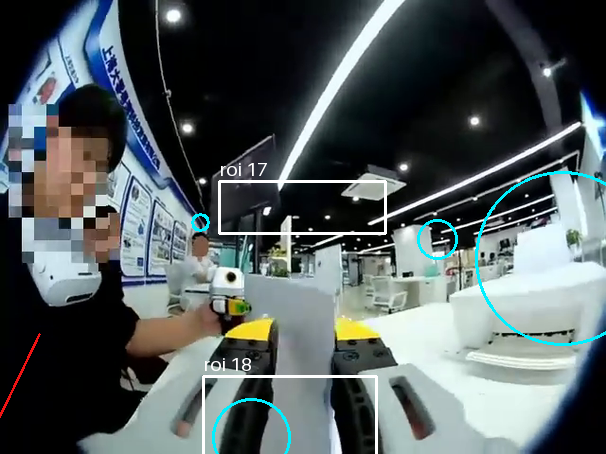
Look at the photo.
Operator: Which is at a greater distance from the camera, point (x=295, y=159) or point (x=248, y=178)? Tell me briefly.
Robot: Point (x=295, y=159) is the farther one.
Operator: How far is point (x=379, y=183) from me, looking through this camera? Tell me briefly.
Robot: Somewhere near 3.25 meters.
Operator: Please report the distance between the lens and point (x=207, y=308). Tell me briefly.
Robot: Roughly 0.37 meters from the viewpoint.
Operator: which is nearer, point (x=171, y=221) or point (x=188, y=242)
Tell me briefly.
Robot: Point (x=171, y=221) sits closer.
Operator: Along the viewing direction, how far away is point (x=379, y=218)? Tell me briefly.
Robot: The depth is 5.05 meters.
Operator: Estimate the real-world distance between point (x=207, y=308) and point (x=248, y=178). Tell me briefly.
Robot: I'd say 0.74 meters.
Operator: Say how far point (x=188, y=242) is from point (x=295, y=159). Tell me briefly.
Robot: They're about 3.31 meters apart.
